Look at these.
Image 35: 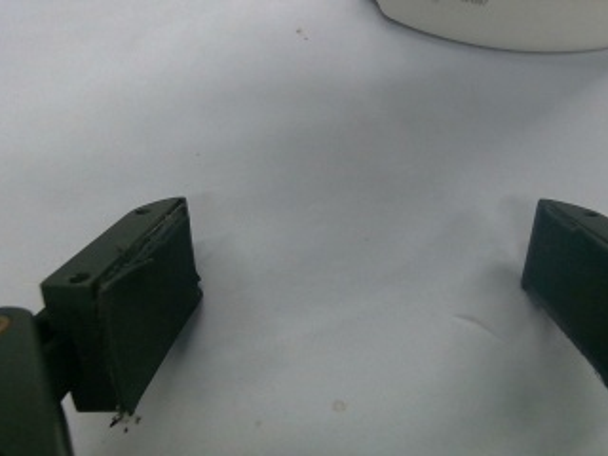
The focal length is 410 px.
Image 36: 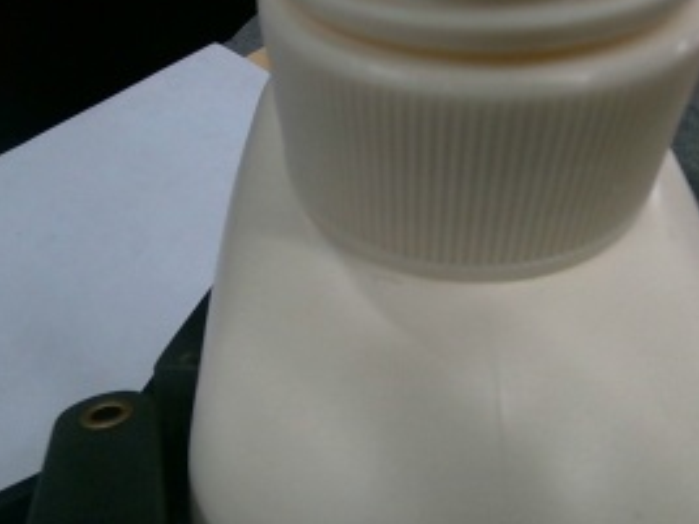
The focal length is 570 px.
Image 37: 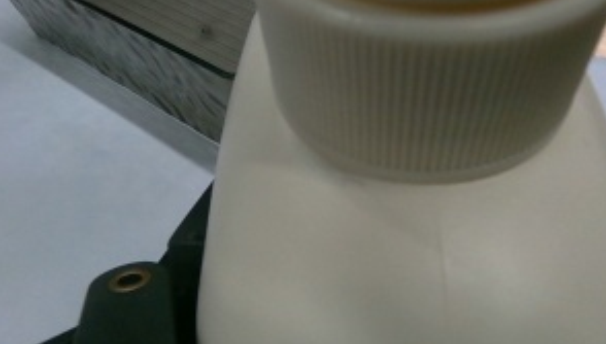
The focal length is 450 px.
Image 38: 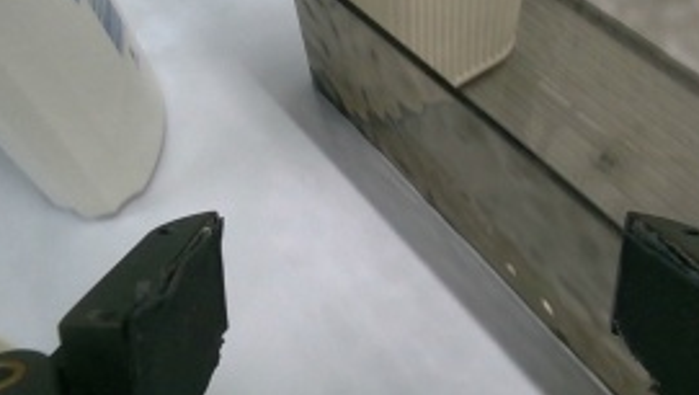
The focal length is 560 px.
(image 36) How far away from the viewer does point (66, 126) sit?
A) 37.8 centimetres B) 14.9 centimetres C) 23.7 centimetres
A

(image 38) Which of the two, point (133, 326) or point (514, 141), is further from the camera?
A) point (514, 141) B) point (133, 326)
A

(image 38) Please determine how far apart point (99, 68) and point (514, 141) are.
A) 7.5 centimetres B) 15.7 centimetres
B

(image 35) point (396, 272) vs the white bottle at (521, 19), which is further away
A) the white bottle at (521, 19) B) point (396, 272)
A

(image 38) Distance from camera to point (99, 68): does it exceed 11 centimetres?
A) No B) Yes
B

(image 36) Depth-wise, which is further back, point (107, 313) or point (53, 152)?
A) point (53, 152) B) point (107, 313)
A

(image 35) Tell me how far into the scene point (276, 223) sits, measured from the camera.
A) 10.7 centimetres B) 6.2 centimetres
A

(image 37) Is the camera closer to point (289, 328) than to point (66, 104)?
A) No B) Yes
B

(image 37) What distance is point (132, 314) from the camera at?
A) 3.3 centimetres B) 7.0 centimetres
B

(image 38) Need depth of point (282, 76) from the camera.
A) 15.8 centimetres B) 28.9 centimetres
B

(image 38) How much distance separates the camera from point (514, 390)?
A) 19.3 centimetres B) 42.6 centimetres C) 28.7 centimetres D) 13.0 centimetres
A

